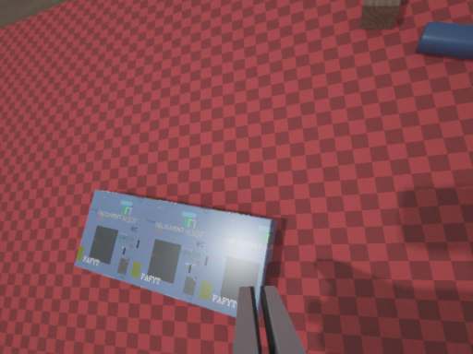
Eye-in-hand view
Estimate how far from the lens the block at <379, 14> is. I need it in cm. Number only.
20.9
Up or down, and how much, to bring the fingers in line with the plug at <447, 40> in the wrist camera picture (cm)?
up 13.4
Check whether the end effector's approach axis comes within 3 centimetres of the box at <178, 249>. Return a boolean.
False
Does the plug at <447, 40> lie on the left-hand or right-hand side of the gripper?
right
